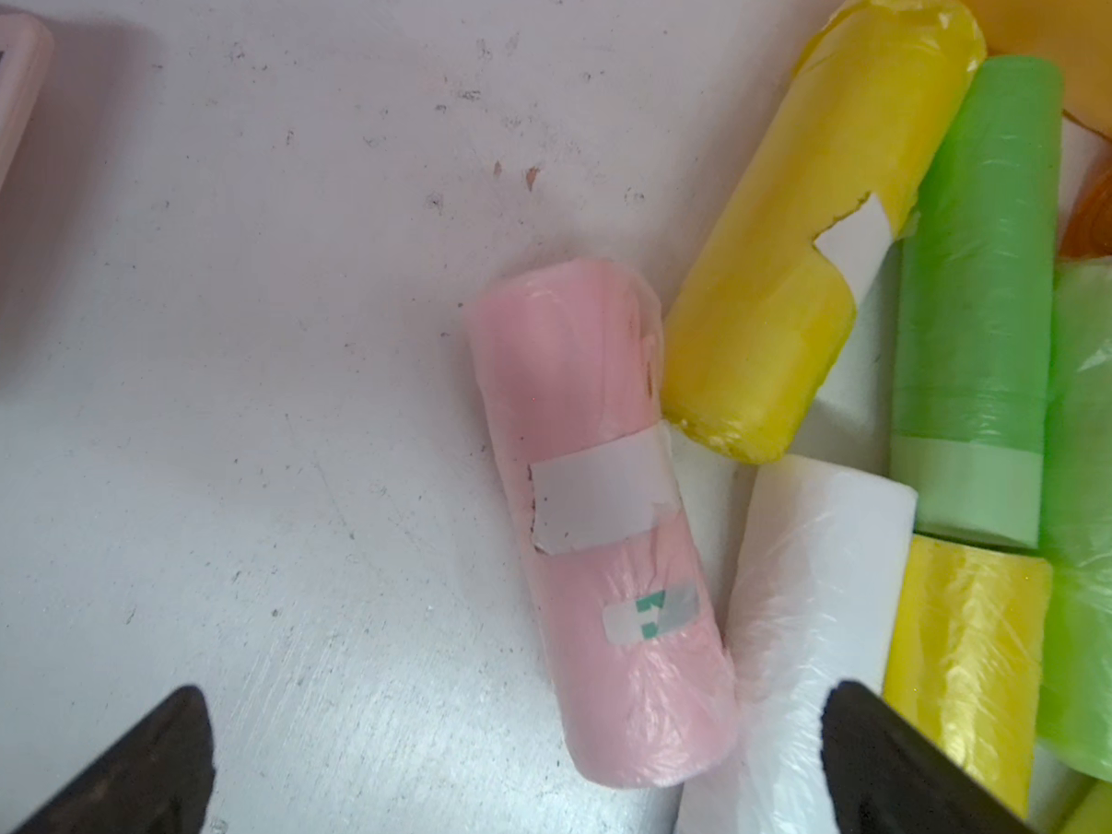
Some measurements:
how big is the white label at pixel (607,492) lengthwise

4.0 cm

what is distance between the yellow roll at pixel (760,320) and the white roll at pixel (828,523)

5.9 cm

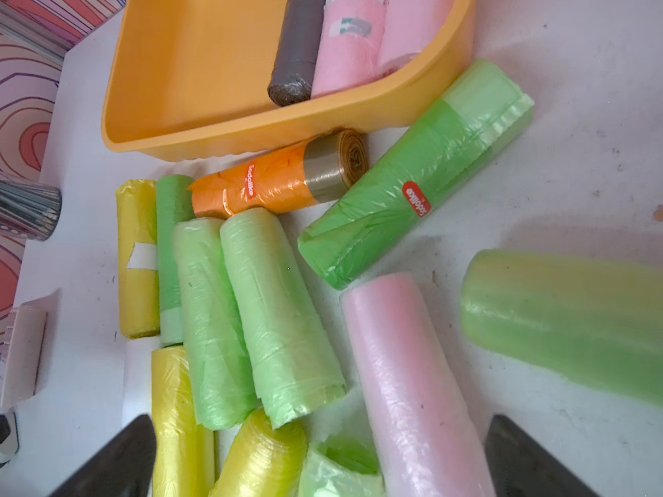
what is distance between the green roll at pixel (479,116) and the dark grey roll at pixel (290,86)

14.0 cm

